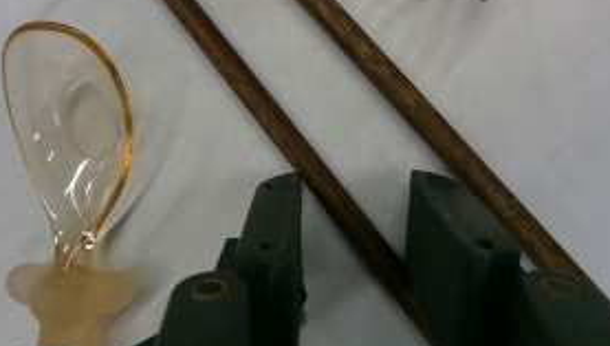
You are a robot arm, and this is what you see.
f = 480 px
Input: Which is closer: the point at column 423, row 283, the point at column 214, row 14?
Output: The point at column 423, row 283 is closest.
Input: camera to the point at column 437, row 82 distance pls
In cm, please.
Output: 10.9 cm from the camera.
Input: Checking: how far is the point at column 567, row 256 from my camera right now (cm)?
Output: Around 11.0 cm.
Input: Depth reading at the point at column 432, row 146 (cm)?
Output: Maybe 11.0 cm.
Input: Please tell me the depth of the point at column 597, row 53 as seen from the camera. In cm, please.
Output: It's about 10.8 cm away.
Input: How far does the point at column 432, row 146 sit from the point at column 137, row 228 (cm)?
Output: Estimated: 7.1 cm.
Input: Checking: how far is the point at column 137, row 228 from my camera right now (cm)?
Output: Close to 11.2 cm.
